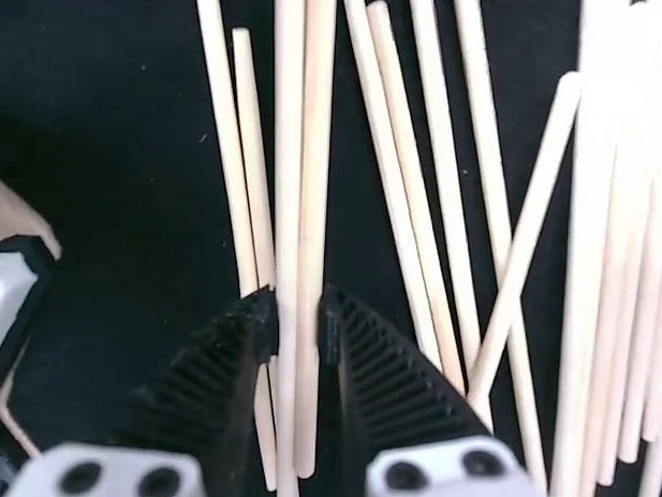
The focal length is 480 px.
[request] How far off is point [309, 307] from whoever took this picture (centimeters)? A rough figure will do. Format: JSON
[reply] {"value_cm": 14}
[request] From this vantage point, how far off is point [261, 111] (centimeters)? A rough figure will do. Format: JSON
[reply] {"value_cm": 14}
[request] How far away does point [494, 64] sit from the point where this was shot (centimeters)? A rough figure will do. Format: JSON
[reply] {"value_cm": 14}
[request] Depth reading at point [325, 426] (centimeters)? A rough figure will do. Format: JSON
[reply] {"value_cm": 17}
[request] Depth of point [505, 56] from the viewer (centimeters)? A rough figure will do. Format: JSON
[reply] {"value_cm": 14}
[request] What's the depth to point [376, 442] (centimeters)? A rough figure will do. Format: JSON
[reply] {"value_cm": 9}
